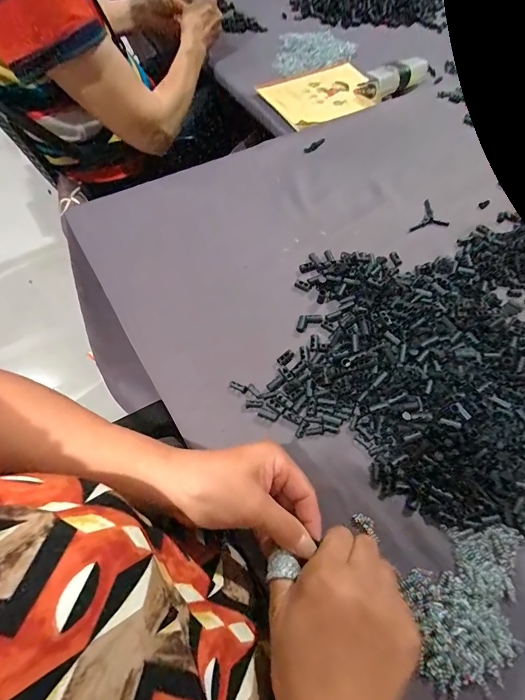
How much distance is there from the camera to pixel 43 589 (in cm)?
15.7

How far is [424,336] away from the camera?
0.376 m

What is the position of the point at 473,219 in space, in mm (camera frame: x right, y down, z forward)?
(302, -186, 510)

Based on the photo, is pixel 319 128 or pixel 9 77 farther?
pixel 319 128

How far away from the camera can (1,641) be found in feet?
0.461

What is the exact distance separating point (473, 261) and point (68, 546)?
50.3 centimetres

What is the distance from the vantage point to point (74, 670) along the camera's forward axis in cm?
14.9

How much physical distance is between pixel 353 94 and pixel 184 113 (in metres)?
0.318

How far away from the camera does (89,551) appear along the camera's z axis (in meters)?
0.174

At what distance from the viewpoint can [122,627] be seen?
166mm

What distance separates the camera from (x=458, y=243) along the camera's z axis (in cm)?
48.6

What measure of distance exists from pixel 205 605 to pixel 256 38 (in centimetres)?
99.3

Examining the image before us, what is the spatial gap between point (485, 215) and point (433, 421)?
0.354 metres

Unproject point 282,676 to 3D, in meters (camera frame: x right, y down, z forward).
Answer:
(0.012, 0.193, 0.210)

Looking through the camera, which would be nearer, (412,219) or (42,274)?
(412,219)

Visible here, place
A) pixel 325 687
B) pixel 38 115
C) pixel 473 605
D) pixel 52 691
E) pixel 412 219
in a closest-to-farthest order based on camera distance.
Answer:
pixel 52 691
pixel 325 687
pixel 473 605
pixel 412 219
pixel 38 115

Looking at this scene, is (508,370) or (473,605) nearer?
(473,605)

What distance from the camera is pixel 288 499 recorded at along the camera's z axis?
278mm

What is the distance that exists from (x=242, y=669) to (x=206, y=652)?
3.0cm

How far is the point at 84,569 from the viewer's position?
0.169 m

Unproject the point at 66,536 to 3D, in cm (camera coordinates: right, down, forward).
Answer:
(-9.5, 9.1, 17.4)

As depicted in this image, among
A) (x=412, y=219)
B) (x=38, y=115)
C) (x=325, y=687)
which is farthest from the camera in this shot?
(x=38, y=115)

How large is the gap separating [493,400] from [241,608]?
29.4cm
